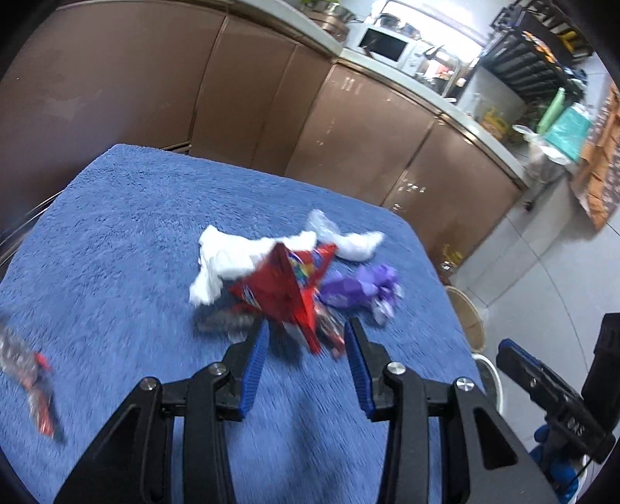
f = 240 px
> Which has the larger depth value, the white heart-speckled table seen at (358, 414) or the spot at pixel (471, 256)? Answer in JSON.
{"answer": null}
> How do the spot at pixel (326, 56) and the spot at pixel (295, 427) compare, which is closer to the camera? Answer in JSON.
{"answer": "spot at pixel (295, 427)"}
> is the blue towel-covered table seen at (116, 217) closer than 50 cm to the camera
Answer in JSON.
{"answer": true}
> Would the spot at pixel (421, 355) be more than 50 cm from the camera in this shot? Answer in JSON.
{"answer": false}
